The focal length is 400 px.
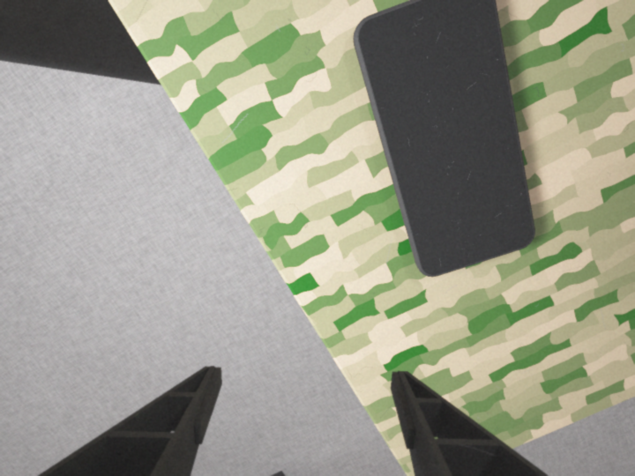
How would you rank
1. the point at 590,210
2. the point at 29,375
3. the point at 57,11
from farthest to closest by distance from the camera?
the point at 29,375 > the point at 57,11 > the point at 590,210

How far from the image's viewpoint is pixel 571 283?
0.248 m

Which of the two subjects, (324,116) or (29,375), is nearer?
(324,116)

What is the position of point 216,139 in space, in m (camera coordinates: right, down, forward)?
(-0.054, -0.053, 0.214)

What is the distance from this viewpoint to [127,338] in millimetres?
1112

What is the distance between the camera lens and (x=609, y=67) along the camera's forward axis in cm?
20.9

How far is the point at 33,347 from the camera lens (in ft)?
3.644

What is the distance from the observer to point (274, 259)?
23.6cm

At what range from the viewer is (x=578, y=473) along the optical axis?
1330 mm

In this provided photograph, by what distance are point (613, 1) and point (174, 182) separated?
92.9cm

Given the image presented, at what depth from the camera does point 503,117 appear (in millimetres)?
207

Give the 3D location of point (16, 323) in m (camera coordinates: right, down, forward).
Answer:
(-0.818, 0.231, 1.085)

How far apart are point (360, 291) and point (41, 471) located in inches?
59.43

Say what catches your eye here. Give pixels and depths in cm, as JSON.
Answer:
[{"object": "phone", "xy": [447, 130], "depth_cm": 20.8}]

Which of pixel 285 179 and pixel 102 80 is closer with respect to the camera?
pixel 285 179

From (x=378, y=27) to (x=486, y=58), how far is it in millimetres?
56

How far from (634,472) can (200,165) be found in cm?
169.2

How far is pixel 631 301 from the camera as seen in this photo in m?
0.254
